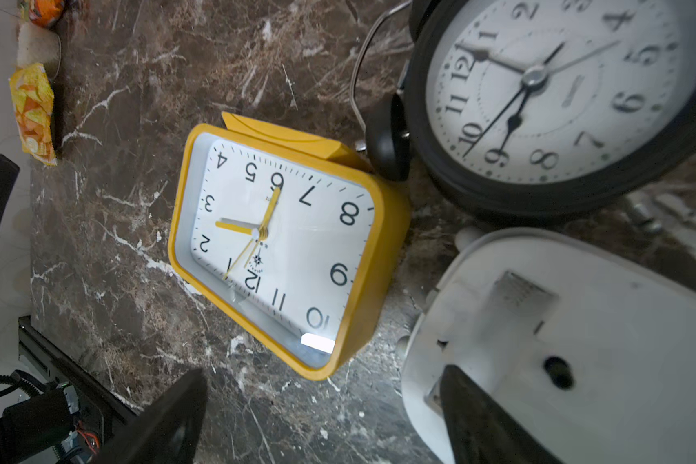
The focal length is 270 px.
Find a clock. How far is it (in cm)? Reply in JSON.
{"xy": [289, 226], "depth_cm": 15.5}
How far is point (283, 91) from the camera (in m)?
0.19
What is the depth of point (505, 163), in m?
0.09
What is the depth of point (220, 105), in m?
0.23
